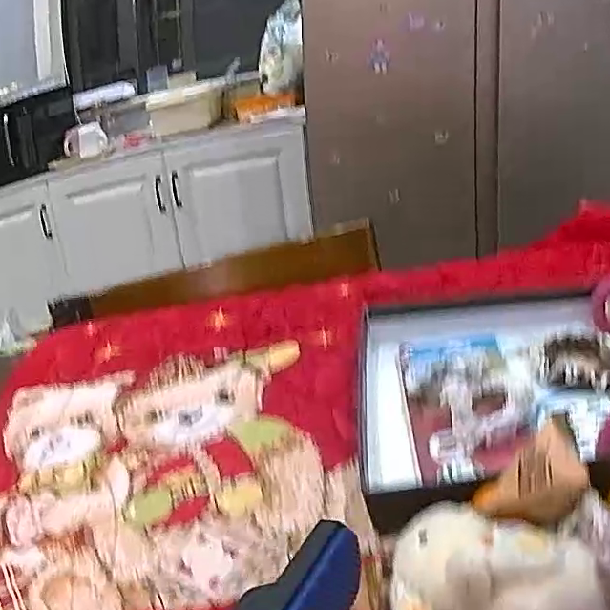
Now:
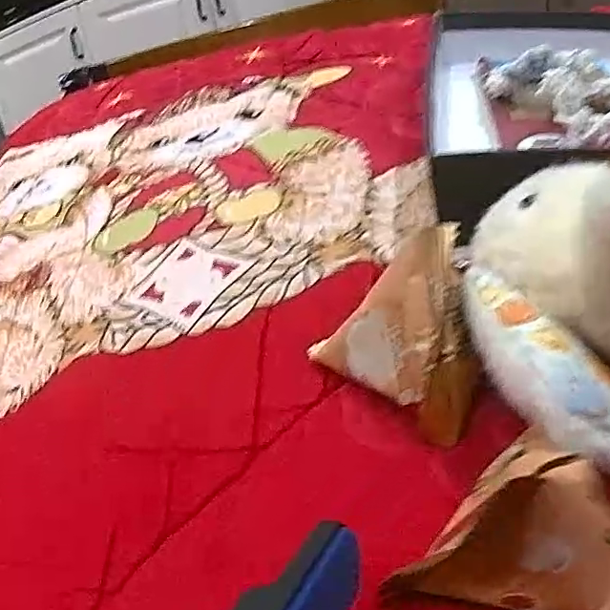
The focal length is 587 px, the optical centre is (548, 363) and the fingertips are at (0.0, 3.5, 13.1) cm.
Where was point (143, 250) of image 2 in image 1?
[166, 528]
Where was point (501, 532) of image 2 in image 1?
out of view
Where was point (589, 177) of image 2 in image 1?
[454, 532]
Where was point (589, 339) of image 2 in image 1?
out of view
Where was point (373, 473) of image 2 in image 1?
out of view
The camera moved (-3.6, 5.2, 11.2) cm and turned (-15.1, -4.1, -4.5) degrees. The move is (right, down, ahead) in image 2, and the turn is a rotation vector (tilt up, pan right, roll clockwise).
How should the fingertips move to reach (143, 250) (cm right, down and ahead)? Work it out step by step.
Same point in image 1: (166, 528)
Lens distortion: too large to triangulate
Depth: about 21.1 cm
Right of the camera: about -17.9 cm
Down from the camera: about -5.0 cm
From the fingertips = (right, down, depth) - fingertips = (-17.9, -5.0, 21.1) - (0.0, 3.5, 13.1) = (-17.9, -8.5, 8.0) cm
Between the fingers? no
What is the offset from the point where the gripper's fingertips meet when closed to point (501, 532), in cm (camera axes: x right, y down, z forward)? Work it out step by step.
Same point in image 1: out of view, so can't triangulate
Depth: about 11.1 cm
Right of the camera = (x - centre x) * depth / focal length = (501 - 548) * 11.1 / 587 = -0.9 cm
Down from the camera = (y - centre y) * depth / focal length = (532 - 363) * 11.1 / 587 = 3.2 cm
From the fingertips = (right, down, depth) - fingertips = (-0.9, 3.2, 11.1) - (0.0, 3.5, 13.1) = (-0.9, -0.3, -2.0) cm
Between the fingers? yes
